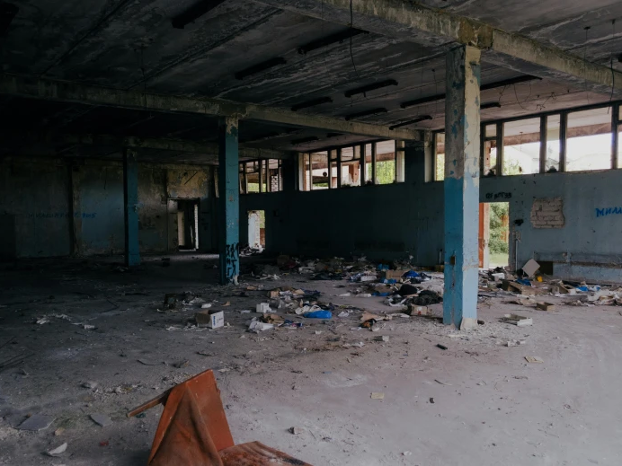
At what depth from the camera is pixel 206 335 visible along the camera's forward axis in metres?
6.40

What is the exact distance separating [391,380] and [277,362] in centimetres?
133

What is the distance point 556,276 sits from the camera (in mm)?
11653

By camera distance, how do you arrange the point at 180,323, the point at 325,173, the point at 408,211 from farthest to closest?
the point at 325,173 > the point at 408,211 > the point at 180,323

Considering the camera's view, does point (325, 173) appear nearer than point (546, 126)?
No

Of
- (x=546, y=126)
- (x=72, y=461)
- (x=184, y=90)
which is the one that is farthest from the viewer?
(x=546, y=126)

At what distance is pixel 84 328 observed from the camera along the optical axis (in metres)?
6.86

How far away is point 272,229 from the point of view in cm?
2019

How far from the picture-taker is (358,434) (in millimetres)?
3381

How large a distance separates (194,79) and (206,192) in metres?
14.0

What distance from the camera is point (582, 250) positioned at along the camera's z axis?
11.2 meters

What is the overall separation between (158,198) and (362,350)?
18.3 m

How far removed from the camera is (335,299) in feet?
29.8

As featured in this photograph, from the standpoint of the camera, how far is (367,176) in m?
16.6

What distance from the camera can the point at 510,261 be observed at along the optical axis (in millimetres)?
12570

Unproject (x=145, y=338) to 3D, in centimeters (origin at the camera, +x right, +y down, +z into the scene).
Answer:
(-226, 145, 624)

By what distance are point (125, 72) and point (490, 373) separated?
821 cm

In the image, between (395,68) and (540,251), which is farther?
(540,251)

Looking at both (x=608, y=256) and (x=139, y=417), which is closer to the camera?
(x=139, y=417)

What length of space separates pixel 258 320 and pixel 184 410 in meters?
4.45

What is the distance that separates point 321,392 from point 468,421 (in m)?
1.30

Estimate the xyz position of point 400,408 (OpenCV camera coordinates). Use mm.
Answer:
(745, 1469, 3831)

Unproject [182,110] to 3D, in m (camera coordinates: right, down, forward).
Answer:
(-3.00, -2.86, 10.74)
